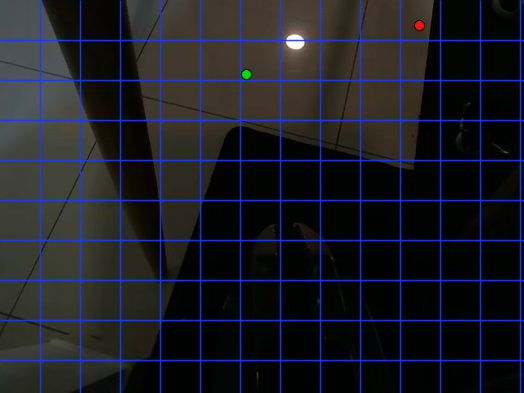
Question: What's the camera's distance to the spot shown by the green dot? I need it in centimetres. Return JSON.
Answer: {"result_cm": 89.6}

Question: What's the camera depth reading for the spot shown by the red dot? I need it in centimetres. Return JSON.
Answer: {"result_cm": 98.1}

